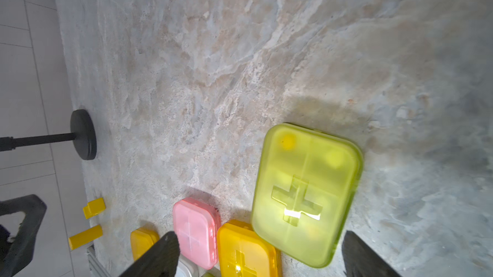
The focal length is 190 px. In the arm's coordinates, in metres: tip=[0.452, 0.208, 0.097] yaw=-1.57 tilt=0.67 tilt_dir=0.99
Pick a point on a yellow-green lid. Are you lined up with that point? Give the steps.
Yellow-green lid: at (310, 163)
Where the gripper would land, going straight down: (301, 194)
Offset right in the image: about 0.006 m
Offset up in the image: about 0.024 m
Image right, in the arm's axes = (cos(yaw), sin(yaw)) = (cos(-1.57), sin(-1.57)) = (0.001, -1.000)
Image up, in the arm's axes = (-sin(yaw), cos(yaw)) = (1.000, 0.001)
Move = offset right * image right + offset up * image up = 0.006 * (0.001, -1.000) + 0.024 * (1.000, 0.001) = (0.024, -0.006) m
Goal = tip + move = (0.452, 0.208) + (0.024, -0.006) = (0.476, 0.202) m
Distance to move = sqrt(0.024^2 + (-0.006)^2) = 0.025 m
Lined up (within 0.02 m)? 0.025 >= 0.02, so no
